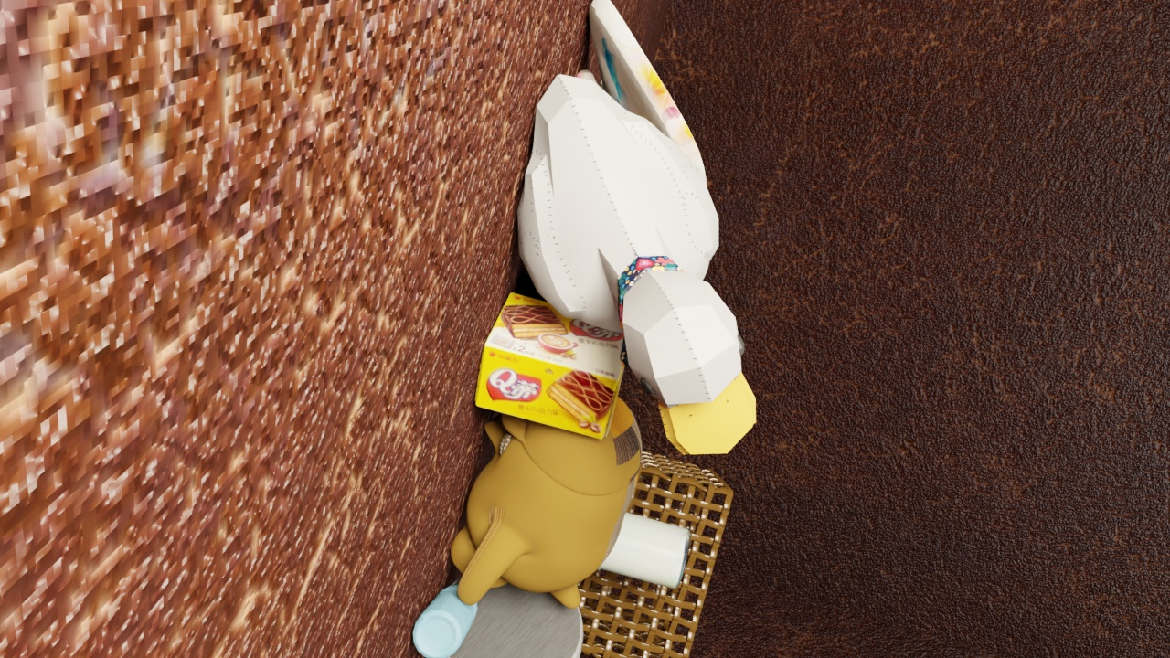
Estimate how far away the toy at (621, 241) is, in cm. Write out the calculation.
Edge pixels: (530, 154), (755, 410)
Actual size ≈ 23.4 cm
Size in the image = √((755 − 530)² + (410 − 154)²) = 341 px
Focal length ≈ 840 px
Depth = focal length × actual size ÷ size in the image = 840 × 23.4 ÷ 341 = 57.6 cm
